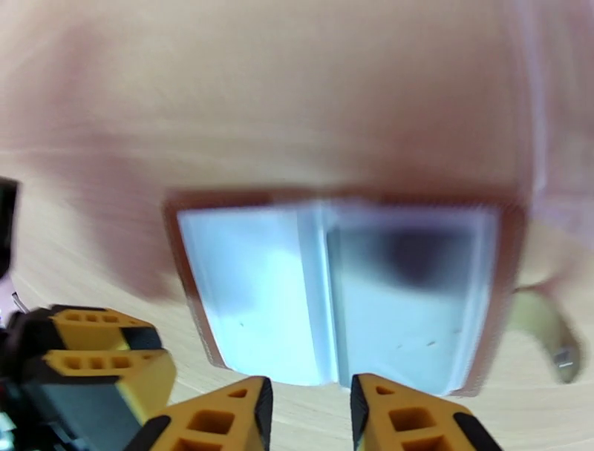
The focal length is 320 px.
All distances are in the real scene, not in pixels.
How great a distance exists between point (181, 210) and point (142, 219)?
32mm

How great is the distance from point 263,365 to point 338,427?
0.080m

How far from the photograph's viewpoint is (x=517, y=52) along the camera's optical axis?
0.074 metres

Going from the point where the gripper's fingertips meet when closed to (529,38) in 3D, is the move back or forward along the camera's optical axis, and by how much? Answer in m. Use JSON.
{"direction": "back", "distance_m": 0.020}

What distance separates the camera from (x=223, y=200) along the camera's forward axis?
5.24 inches

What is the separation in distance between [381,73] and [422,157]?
0.108 feet

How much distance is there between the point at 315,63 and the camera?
0.326ft

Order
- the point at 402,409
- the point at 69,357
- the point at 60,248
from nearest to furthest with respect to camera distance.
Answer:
the point at 402,409 → the point at 69,357 → the point at 60,248

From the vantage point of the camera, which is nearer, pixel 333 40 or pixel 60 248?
pixel 333 40

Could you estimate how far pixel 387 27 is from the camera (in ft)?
0.284

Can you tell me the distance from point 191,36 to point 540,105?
142 mm

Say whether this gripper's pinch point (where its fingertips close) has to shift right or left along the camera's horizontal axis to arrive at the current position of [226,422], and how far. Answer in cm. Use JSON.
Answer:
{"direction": "left", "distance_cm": 2.4}

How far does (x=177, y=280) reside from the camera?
0.534 ft

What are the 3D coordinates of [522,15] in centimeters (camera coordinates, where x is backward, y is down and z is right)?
(-6.7, -7.9, 7.8)

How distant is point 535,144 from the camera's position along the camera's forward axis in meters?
0.086

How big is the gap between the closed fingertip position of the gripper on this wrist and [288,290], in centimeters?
4.7

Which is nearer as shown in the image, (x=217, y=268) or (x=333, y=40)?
(x=333, y=40)

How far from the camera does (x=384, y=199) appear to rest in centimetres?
11.2

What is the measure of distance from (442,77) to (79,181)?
21.2cm

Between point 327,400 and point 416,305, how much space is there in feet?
0.308

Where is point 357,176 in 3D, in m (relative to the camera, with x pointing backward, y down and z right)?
(-0.112, -0.021, 0.018)

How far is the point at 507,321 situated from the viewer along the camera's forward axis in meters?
0.115

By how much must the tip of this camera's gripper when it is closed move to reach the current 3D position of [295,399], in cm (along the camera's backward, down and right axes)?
(-8.6, 5.5, -0.9)

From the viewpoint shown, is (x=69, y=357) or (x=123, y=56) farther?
(x=123, y=56)

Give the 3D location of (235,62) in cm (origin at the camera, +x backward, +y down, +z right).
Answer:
(-10.7, -6.7, -2.8)

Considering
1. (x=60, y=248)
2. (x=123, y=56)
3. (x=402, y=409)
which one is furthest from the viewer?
(x=60, y=248)

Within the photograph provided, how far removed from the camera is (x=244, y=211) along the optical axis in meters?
0.123
